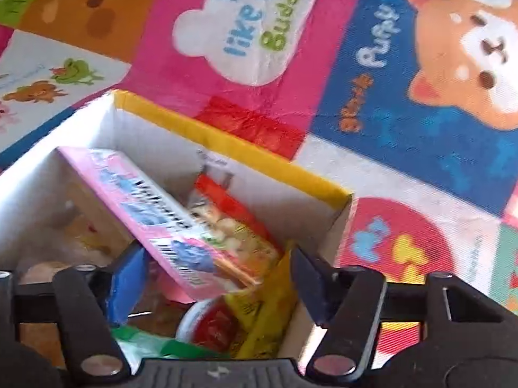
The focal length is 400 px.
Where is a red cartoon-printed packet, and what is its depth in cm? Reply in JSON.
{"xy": [246, 246], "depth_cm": 20.9}
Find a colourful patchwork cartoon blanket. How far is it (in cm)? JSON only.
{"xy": [479, 125], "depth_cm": 29.1}
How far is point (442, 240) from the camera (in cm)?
28.4
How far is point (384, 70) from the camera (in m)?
0.320
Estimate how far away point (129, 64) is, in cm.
40.9
